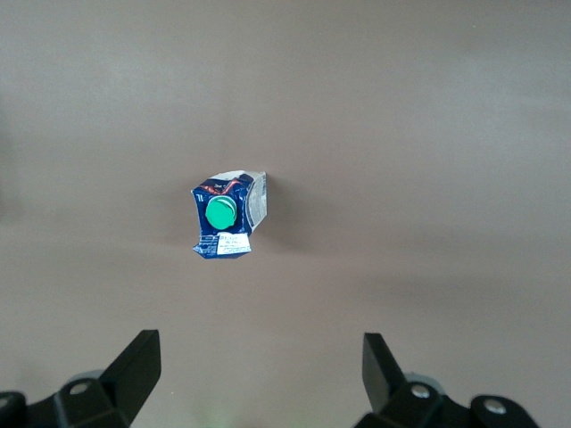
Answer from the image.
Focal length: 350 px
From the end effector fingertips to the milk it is 20.7 centimetres.
